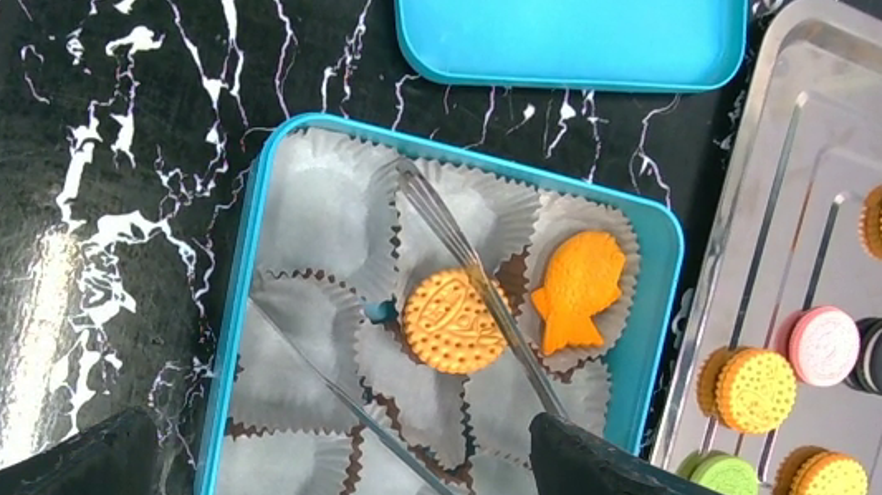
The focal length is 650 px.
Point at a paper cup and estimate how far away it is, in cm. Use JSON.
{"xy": [280, 479], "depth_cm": 27.6}
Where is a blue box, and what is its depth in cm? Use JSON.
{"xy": [634, 358], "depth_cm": 29.0}
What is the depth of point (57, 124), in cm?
26.2
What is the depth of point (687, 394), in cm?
34.5
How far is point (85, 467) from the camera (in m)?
0.11
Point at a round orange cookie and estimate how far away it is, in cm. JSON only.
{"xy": [449, 328], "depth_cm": 28.5}
